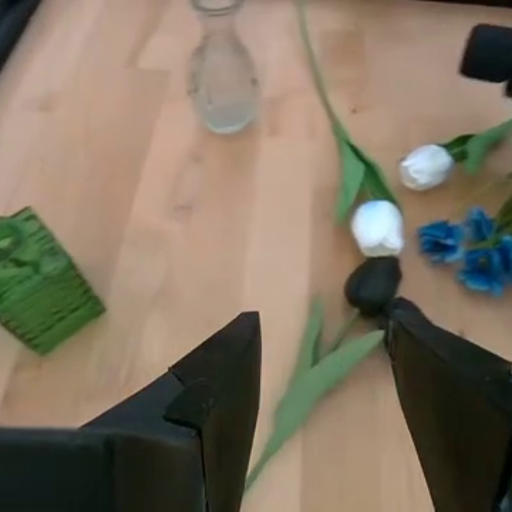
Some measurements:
If I widen the canvas only on the side opposite where the green vase lies relative to the gripper, do I extend the right or left edge? Answer in JSON.
Answer:
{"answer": "right"}
Would a person facing the camera need to reach to their right to get the green vase? Answer in JSON.
Answer:
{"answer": "yes"}
